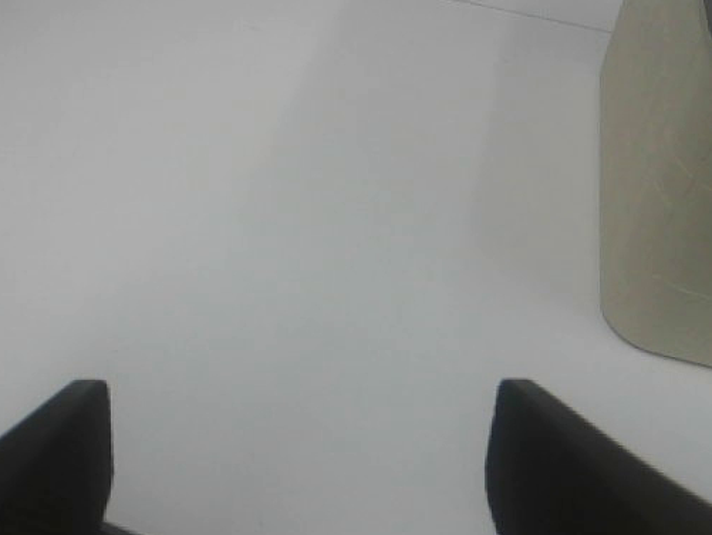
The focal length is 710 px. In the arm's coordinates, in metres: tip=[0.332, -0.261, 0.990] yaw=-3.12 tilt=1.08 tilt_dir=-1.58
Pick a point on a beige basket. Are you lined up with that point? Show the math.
Beige basket: pixel (684, 185)
Spot straight below the gripper: below the image
Error right in the image ≈ 0.197 m
Error up in the image ≈ 0.192 m
Image right, in the arm's axes = (cos(yaw), sin(yaw)) = (cos(-3.12), sin(-3.12)) = (-1.000, -0.022)
Image up, in the arm's axes = (-sin(yaw), cos(yaw)) = (0.022, -1.000)
Move = error right × image right + error up × image up = 0.197 × (-1.000, -0.022) + 0.192 × (0.022, -1.000) = (-0.193, -0.196) m
New position = tip + move = (0.332, -0.261) + (-0.193, -0.196) = (0.139, -0.457) m
Length of the move = √((-0.193)² + (-0.196)²) = 0.275 m
Lined up (within 0.02 m)? 0.275 ≥ 0.02, so no
